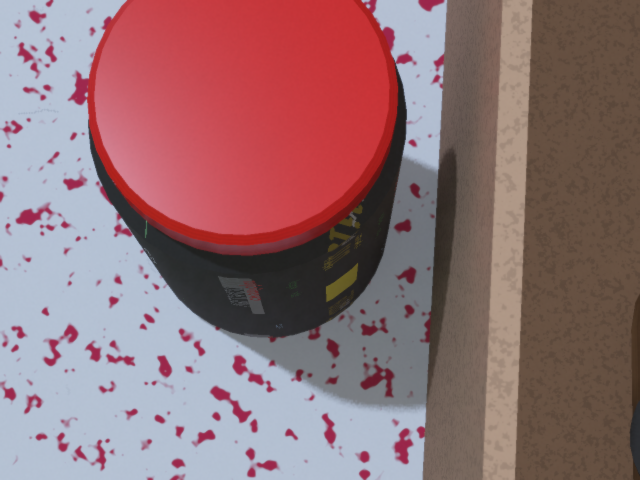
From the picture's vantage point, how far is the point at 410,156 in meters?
0.43

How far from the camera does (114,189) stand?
310 millimetres

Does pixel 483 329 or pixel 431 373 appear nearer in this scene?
pixel 483 329

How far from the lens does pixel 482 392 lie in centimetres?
25.1

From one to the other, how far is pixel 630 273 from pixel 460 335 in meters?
0.13

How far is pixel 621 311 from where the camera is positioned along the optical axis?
0.42 metres

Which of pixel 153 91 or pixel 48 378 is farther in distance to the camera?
pixel 48 378

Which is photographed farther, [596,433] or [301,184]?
[596,433]

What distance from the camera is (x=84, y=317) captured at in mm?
420

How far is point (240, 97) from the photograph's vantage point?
29.6 centimetres

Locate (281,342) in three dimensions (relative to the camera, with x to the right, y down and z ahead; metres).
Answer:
(-0.012, 0.032, 0.418)

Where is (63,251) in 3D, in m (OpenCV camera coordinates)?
(-0.082, 0.004, 0.424)

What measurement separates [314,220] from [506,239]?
55 millimetres

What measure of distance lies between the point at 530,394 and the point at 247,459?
0.09 metres

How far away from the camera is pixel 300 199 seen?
0.954 ft

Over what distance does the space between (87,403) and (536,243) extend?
151 mm

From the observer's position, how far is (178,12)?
300 millimetres
